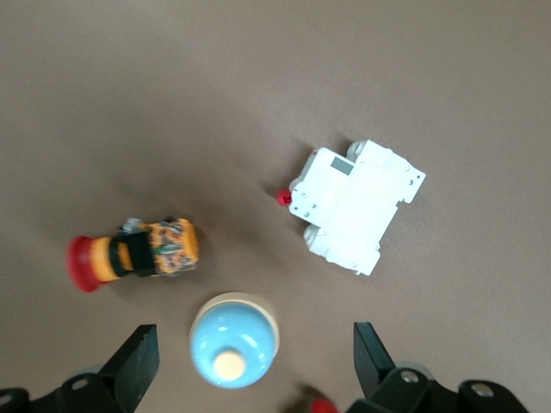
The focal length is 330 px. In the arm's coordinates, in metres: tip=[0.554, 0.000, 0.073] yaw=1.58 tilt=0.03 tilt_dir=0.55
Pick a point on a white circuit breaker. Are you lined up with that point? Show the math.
White circuit breaker: at (349, 195)
Where the gripper would land: (260, 273)
Offset right in the picture ≈ 0.057 m
Offset up in the picture ≈ 0.060 m
Picture right, in the arm's axes = (cos(yaw), sin(yaw)) = (cos(1.58), sin(1.58)) = (-0.009, 1.000)
Picture up, in the arm's axes = (-sin(yaw), cos(yaw)) = (-1.000, -0.009)
Move = offset right · picture right + offset up · picture up = 0.057 · (-0.009, 1.000) + 0.060 · (-1.000, -0.009) = (-0.061, 0.056) m
Goal = tip + move = (0.554, 0.000) + (-0.061, 0.056) = (0.493, 0.056) m
Length of the move = √((-0.061)² + 0.056²) = 0.083 m
Lined up (within 0.02 m)? 0.083 ≥ 0.02, so no
